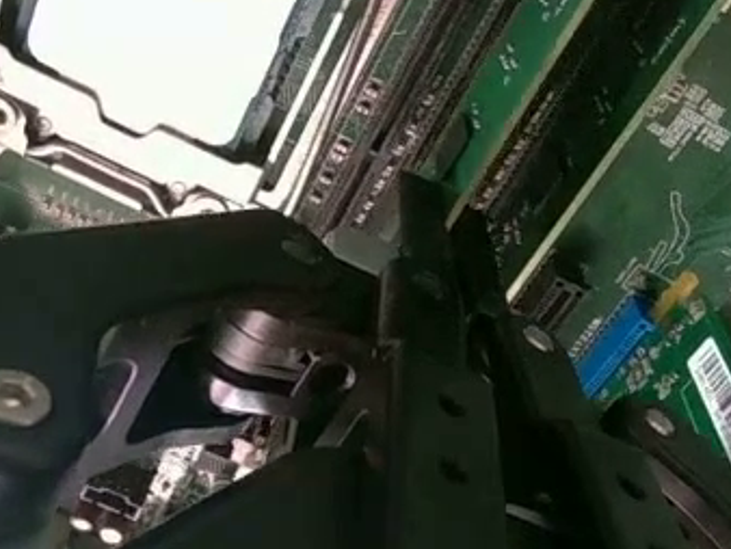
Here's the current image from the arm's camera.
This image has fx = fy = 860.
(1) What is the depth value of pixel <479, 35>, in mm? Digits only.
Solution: 159
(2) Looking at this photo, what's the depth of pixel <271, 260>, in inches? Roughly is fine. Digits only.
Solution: 4
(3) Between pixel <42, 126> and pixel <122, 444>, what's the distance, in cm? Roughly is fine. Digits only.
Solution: 10
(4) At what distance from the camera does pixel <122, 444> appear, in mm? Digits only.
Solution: 100
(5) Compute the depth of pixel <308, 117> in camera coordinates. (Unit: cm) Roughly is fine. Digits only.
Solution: 17
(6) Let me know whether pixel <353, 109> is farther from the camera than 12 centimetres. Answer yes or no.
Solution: yes
